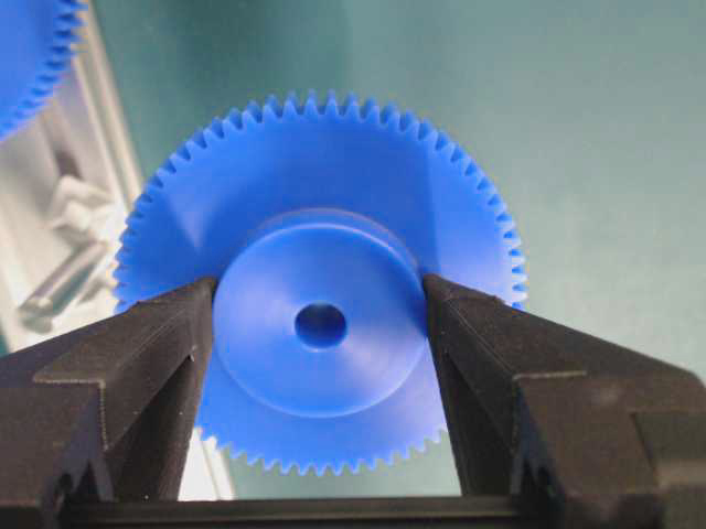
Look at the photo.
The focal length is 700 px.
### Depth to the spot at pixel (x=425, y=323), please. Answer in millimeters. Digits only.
155

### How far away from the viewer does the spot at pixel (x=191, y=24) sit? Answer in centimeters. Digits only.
25.7

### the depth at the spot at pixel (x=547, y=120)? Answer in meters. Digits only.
0.270

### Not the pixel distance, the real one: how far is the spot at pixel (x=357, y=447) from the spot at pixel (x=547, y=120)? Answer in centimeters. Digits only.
15.7

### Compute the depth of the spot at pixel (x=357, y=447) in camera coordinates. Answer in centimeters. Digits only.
17.5

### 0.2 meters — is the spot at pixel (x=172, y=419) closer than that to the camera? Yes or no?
Yes.

